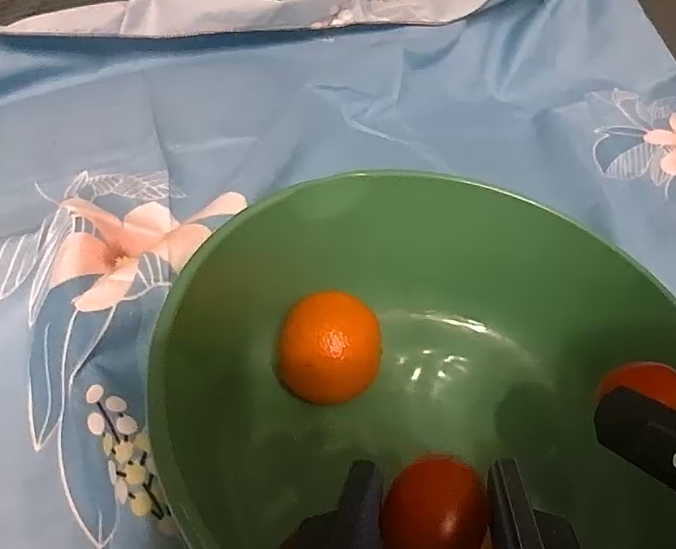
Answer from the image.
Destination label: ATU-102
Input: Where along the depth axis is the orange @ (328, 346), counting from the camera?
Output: 190 mm.
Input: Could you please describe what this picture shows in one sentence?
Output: A dark gripper is around a red, tomato-like object in a green bowl that also holds an orange, all on a blue floral cloth.
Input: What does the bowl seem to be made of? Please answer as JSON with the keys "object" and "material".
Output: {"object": "bowl", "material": "plastic"}
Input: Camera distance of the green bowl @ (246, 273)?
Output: 180 mm.
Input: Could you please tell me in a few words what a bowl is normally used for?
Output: Holding or serving food
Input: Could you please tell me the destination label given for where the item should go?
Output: The destination label is ATU-102.
